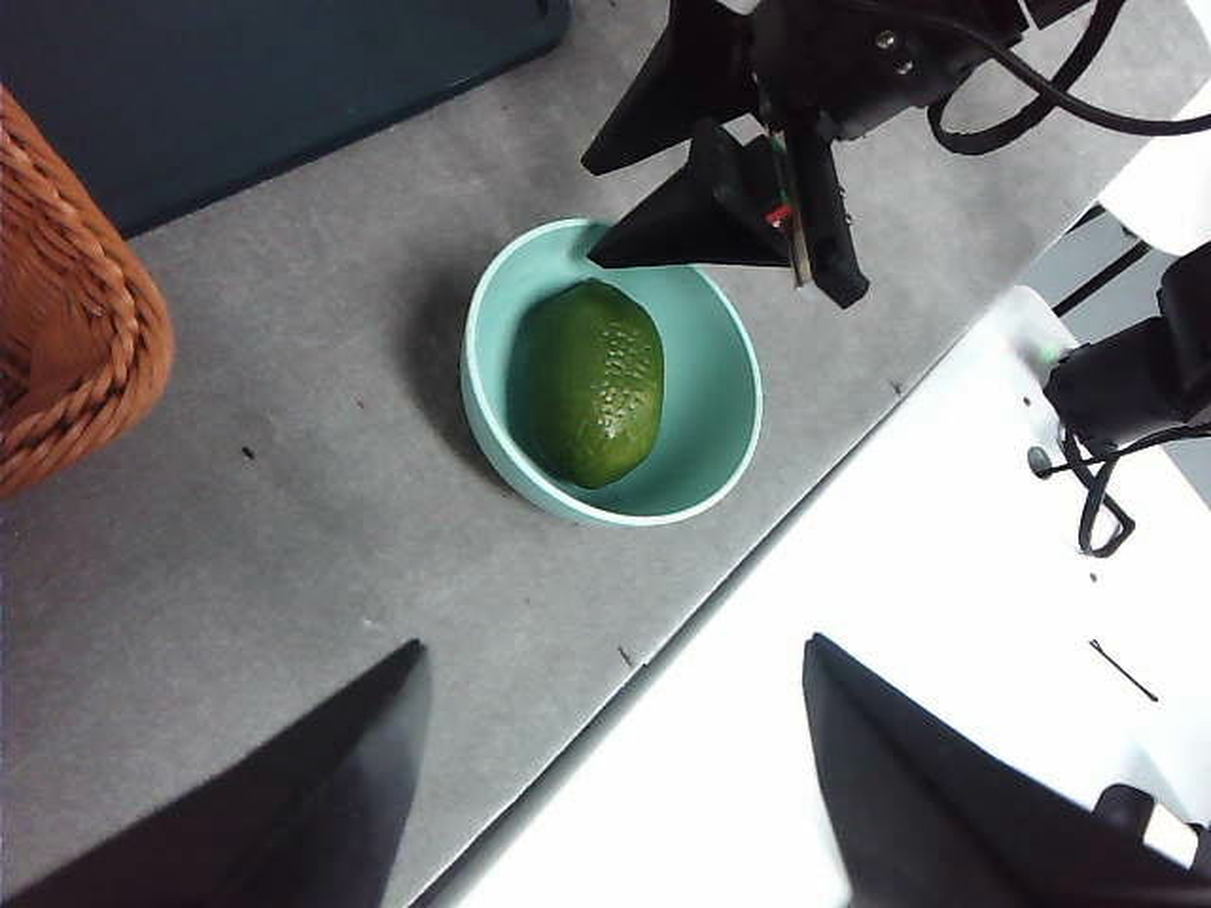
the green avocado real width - 6 cm
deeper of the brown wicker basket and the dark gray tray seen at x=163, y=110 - The dark gray tray
